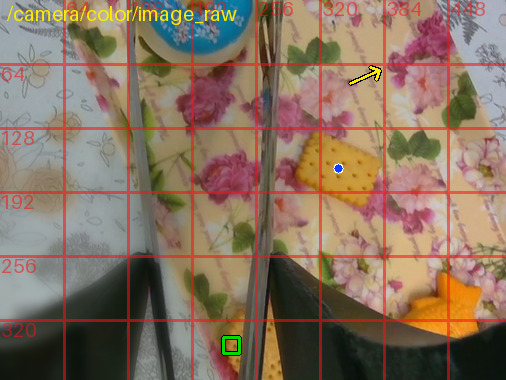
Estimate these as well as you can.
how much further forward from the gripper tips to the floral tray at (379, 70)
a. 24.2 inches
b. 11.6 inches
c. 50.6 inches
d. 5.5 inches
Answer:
d.
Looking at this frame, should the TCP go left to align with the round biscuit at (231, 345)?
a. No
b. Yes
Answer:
a.
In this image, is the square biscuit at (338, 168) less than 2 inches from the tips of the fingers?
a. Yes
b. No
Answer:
b.
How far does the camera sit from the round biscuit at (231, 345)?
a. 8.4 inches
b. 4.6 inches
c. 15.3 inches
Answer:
a.
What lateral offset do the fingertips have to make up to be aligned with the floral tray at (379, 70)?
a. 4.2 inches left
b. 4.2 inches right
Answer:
b.
